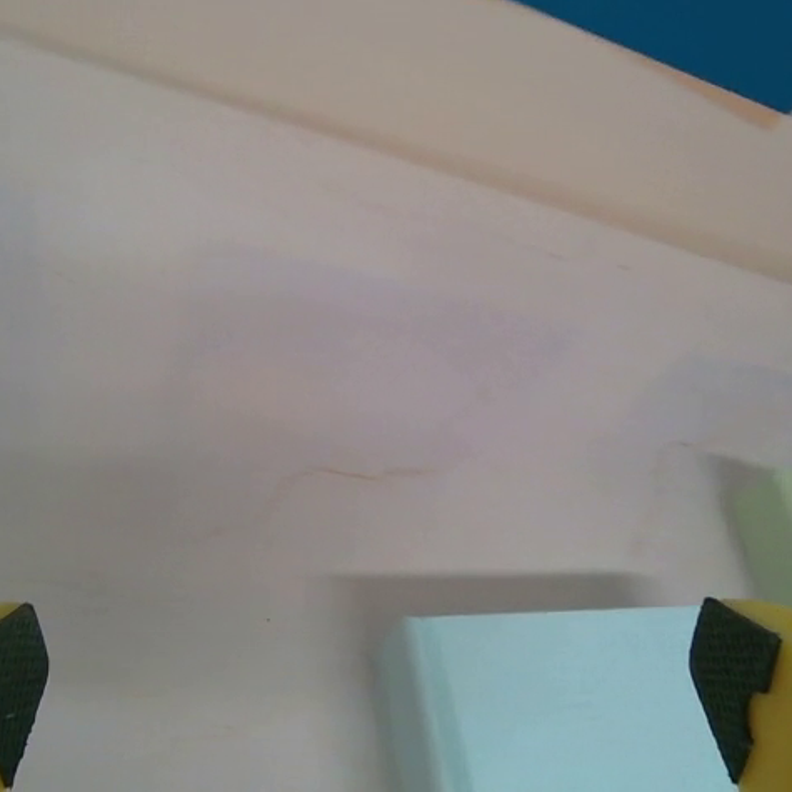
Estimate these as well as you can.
**Question:** Gripper vs the blue box @ column 574, row 701 in the camera picture: move up or move down to point straight at it? Answer in a sentence.
**Answer:** The gripper should go down.

**Question:** The gripper needs to line up with the blue box @ column 574, row 701; what side-to-side move does that take? Tell me briefly.
**Answer:** From here, 7.5 cm to the right.

**Question:** Determine if the end effector, advanced 16 cm along its pointing direction, would still be short of the blue box @ column 574, row 701. Write 1 for yes and 0 for no.
**Answer:** 0

